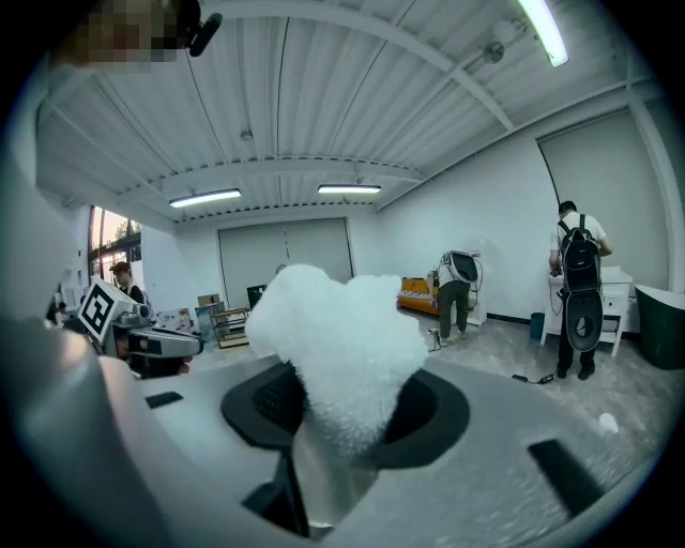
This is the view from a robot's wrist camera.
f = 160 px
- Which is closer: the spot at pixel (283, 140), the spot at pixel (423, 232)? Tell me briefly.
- It looks like the spot at pixel (283, 140) is nearer.
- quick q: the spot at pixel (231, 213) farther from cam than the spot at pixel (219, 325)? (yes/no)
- Yes
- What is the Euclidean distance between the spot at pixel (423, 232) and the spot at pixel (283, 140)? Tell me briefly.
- Just about 3.18 meters.
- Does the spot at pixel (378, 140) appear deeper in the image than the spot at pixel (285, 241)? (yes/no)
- No
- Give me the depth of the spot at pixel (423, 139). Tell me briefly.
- Somewhere near 1.90 meters.
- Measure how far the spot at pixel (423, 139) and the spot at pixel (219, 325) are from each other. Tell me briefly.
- 4.82 meters
